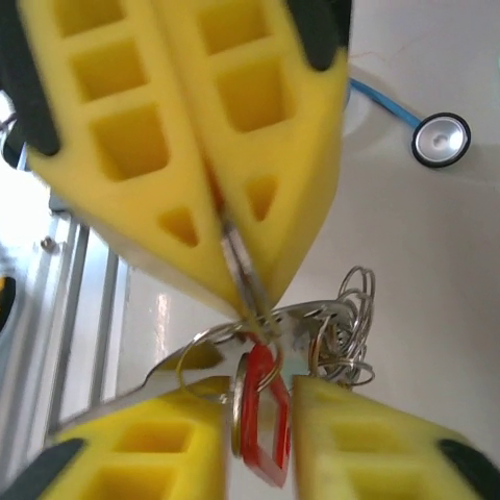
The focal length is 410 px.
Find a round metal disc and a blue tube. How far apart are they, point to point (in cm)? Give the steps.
Round metal disc: pixel (442, 138), depth: about 33.7 cm
Blue tube: pixel (384, 101), depth: about 37.5 cm
Offset across the image: about 5.6 cm
Depth offset = 37.5 - 33.7 = 3.8 cm
Straight-line distance = sqrt(offset across the image^2 + depth offset^2) = sqrt(5.6^2 + 3.8^2) = 6.8 cm
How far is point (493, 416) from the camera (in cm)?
25.3
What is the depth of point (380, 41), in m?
0.424
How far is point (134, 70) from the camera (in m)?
0.065
